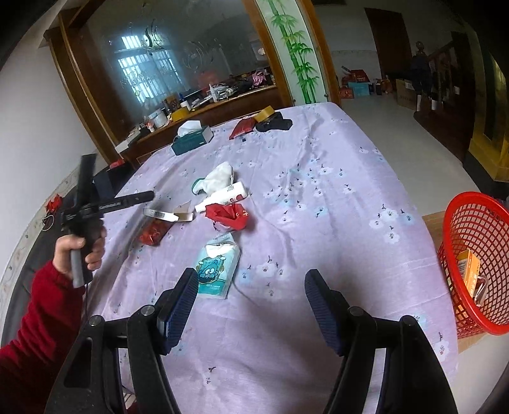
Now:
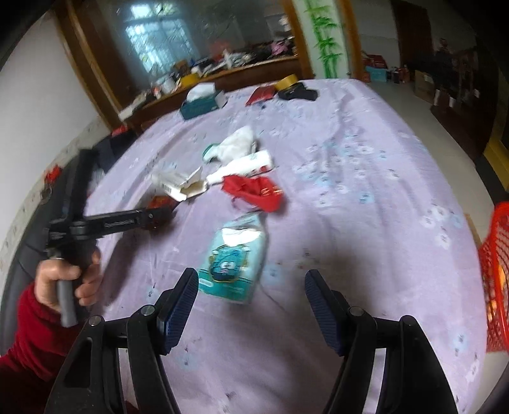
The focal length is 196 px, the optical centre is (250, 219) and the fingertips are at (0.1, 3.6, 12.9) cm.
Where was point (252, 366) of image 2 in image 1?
[228, 346]
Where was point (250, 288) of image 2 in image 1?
[225, 286]
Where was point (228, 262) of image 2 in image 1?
[210, 269]
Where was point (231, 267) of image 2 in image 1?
[212, 271]
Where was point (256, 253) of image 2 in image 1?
[231, 261]
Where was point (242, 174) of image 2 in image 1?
[222, 203]
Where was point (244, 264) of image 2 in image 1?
[221, 269]
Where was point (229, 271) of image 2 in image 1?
[211, 275]
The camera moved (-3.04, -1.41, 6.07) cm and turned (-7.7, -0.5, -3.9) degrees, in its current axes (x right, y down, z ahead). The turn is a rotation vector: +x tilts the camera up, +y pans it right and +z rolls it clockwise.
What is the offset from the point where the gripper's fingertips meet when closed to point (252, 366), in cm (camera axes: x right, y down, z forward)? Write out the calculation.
Match in image 1: (228, 346)
Lens distortion: too large to triangulate
Estimated depth ≈ 12.7 cm
Right of the camera ≈ 0.1 cm
Down from the camera ≈ 12.0 cm
From the fingertips = (right, down, depth) - fingertips = (0.1, 12.0, 12.7) - (0.1, 3.6, 12.9) = (0.0, 8.4, -0.2) cm
Would the fingertips close on that exact spot? no
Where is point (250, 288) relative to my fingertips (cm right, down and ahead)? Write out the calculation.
Match in image 1: (225, 286)
Lens distortion: small
Without the rotation = (225, 286) rotated by (7.7, 0.5, 3.9) degrees = (224, 256)
Parallax in y = 256 - 288 = -32 px
Pixels from centre = 256 - 219 = 37 px
Depth = (focal length * move down - pixels from centre * move ahead) / parallax = (196 * (-1.41) - 37 * 6.07) / (-32) = (-276.36 - 224.59) / (-32) = -500.95 / (-32) = 15.7 cm
Right of the camera ≈ 0.0 cm
Down from the camera ≈ 5.7 cm
From the fingertips = (right, down, depth) - fingertips = (0.0, 5.7, 15.7) - (0.1, 3.6, 12.9) = (-0.1, 2.1, 2.8) cm
Would the fingertips close on that exact spot? no
